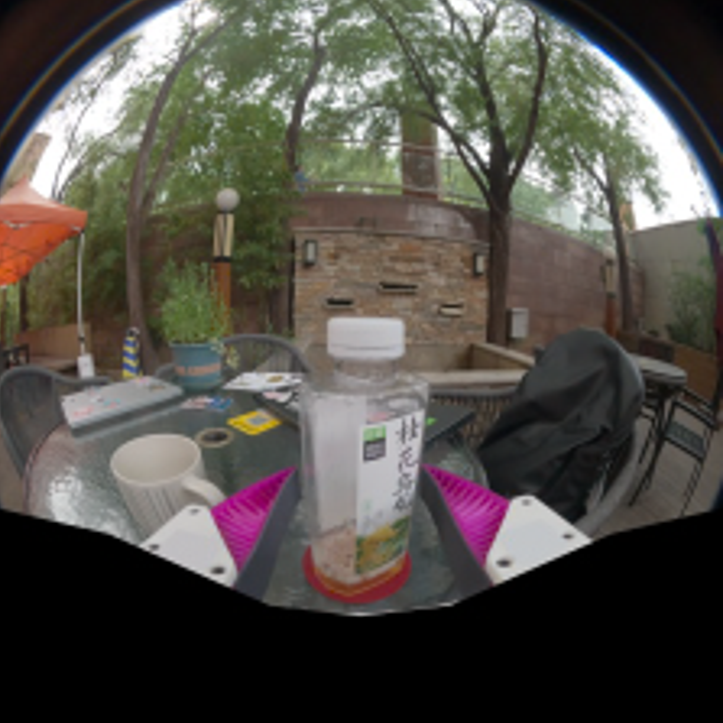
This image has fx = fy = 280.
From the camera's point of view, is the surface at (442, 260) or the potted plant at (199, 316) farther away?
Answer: The surface at (442, 260).
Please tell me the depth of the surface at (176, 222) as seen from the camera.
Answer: ~8.3 ft.
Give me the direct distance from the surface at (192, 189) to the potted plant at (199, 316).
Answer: ~10.4 ft.
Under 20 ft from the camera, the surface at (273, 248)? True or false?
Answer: True.
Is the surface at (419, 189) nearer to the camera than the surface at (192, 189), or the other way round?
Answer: The surface at (192, 189).
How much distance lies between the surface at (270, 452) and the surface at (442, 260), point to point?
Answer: ~11.9 ft.
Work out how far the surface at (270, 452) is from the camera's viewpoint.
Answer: ~1.2 ft.
